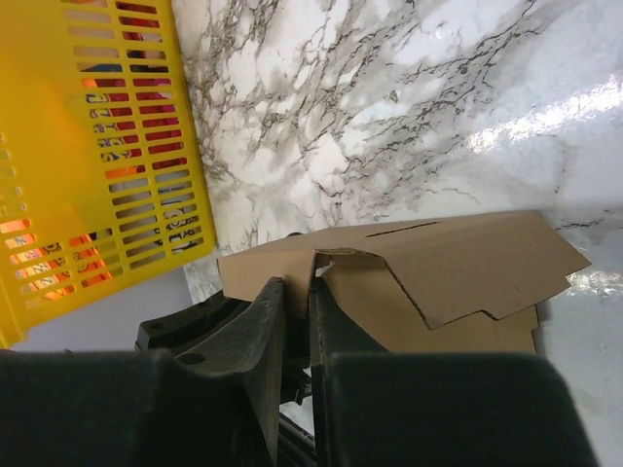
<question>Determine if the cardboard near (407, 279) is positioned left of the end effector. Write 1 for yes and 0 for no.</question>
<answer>0</answer>
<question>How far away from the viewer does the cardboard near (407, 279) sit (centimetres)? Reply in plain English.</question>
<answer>Close to 10.7cm.</answer>
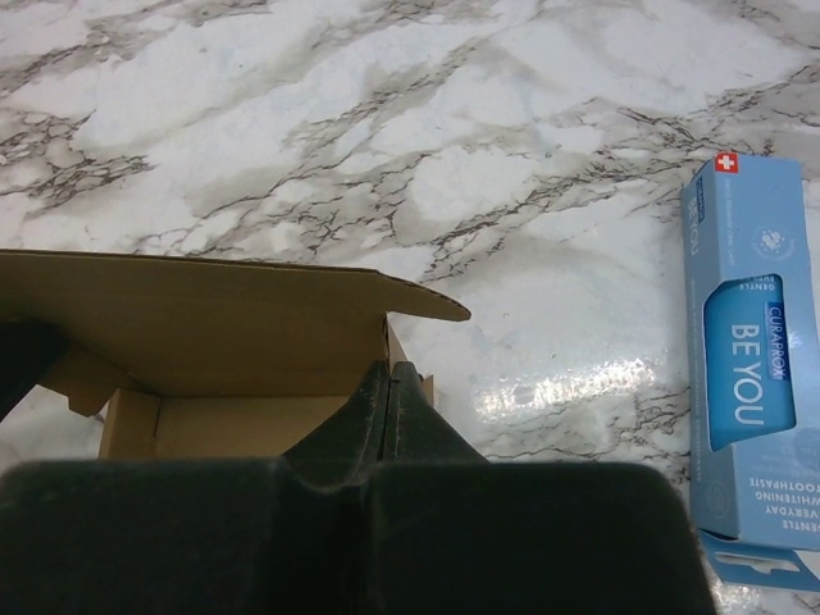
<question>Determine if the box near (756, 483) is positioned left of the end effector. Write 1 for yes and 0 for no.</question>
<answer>0</answer>
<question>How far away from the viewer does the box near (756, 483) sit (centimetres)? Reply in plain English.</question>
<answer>Close to 18.0cm.</answer>
